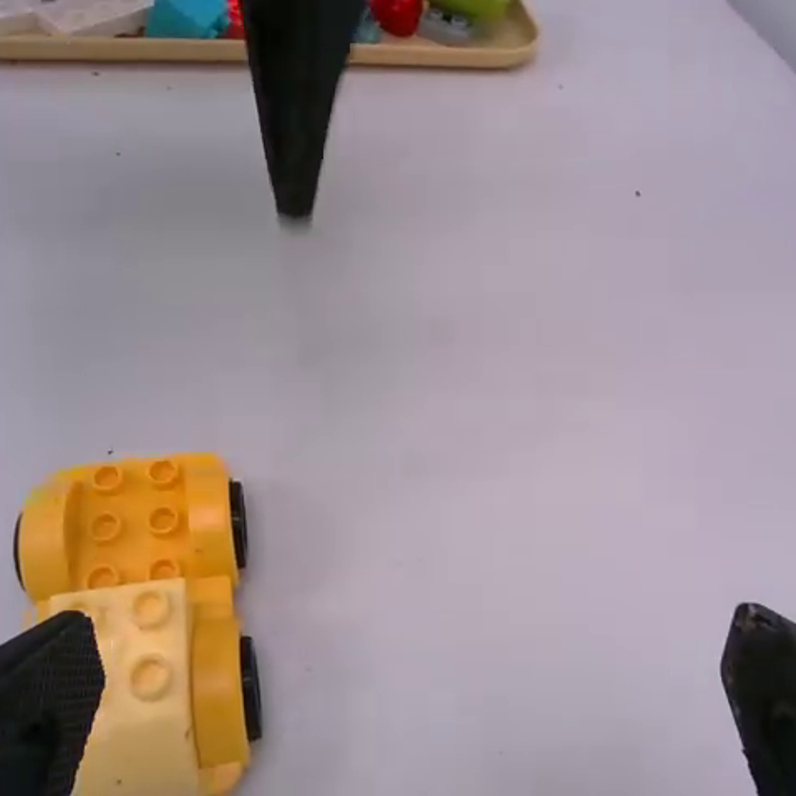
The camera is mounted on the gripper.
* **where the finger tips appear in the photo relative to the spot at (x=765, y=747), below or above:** above
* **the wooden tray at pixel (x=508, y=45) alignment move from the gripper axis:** right: 6.3 cm and up: 10.0 cm
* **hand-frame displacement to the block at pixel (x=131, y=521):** left: 8.0 cm, down: 3.8 cm and forward: 8.2 cm
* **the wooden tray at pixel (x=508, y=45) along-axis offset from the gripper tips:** 40.2 cm
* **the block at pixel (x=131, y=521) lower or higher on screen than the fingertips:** higher
